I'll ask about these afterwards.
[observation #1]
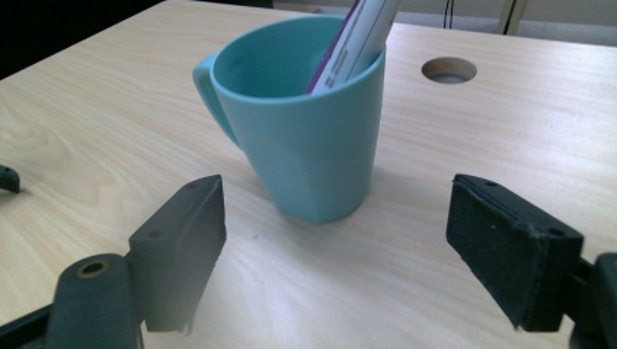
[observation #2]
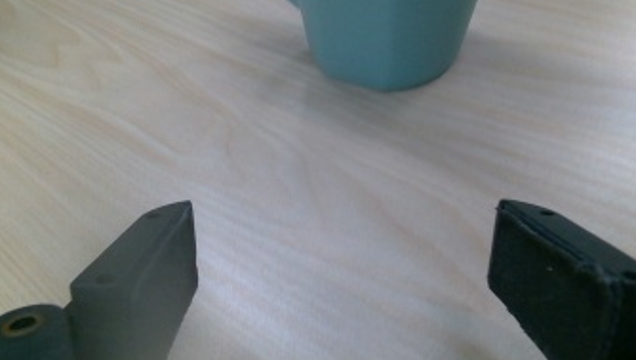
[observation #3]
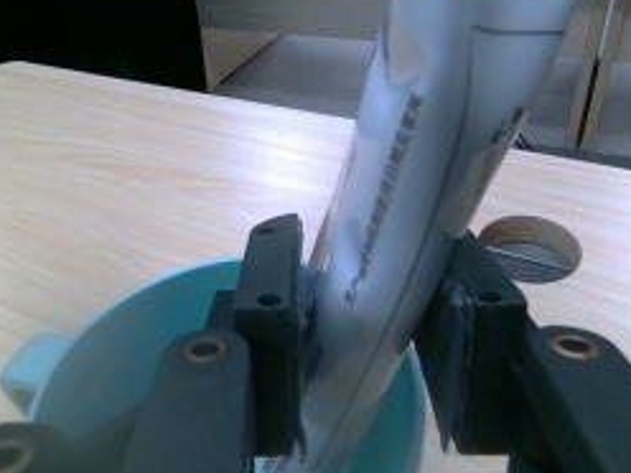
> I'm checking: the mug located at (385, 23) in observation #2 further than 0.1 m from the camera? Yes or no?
Yes.
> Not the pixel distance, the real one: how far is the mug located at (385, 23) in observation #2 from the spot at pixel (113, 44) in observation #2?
Roughly 0.16 m.
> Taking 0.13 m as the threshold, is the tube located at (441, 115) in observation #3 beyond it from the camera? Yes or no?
No.
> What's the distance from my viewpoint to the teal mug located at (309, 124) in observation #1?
Estimated at 0.14 m.
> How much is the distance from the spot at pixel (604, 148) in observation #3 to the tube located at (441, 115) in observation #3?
They're about 1.48 m apart.
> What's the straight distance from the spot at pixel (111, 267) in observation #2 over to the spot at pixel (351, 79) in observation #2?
Approximately 0.14 m.
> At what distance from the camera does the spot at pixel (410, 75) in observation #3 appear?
Approximately 0.06 m.
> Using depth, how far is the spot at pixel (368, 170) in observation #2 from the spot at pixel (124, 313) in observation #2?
Somewhere around 0.11 m.
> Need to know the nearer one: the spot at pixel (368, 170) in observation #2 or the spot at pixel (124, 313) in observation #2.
The nearer one is the spot at pixel (124, 313) in observation #2.
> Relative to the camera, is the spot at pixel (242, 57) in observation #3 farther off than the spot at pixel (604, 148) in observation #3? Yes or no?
Yes.
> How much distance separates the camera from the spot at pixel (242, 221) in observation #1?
That's 0.22 m.
